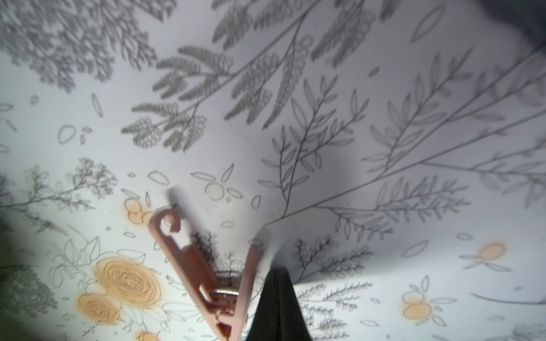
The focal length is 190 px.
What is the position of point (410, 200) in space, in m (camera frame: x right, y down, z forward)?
(0.050, 0.010, 0.072)

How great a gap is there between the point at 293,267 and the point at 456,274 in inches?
2.79

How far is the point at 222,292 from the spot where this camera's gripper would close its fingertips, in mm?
29

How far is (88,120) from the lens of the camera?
0.072 m

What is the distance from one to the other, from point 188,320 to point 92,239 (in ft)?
0.229

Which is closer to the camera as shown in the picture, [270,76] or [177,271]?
[270,76]

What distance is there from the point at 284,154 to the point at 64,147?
9.0 centimetres

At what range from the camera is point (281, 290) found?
7.8 centimetres

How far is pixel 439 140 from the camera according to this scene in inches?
2.45

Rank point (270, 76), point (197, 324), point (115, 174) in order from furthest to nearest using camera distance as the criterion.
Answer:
point (197, 324), point (115, 174), point (270, 76)

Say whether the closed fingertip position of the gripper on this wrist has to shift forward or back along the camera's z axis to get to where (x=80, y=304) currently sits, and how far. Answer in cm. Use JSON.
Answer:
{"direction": "forward", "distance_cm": 2.9}

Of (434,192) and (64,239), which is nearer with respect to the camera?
(434,192)

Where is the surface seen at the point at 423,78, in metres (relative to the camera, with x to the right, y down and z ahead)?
(0.043, -0.025, 0.056)

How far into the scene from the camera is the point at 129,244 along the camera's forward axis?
9.7cm

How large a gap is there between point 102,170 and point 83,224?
36 mm

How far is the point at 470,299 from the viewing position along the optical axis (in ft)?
0.288

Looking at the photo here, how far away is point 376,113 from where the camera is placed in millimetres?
61

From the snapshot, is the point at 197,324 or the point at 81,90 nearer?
the point at 81,90

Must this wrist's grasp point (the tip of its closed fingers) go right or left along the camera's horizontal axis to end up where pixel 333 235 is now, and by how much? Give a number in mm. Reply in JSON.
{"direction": "right", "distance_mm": 24}

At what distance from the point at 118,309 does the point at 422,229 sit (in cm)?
17.5

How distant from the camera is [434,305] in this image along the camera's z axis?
0.301ft

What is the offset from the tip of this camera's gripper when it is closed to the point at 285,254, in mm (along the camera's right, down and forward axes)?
(4, -15, -6)

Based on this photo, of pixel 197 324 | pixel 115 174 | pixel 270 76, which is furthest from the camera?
pixel 197 324

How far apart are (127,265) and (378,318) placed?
13.7 cm

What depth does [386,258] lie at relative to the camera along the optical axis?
0.084m

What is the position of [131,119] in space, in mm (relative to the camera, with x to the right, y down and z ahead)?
(-53, -18, 70)

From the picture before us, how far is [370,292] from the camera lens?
3.66 inches
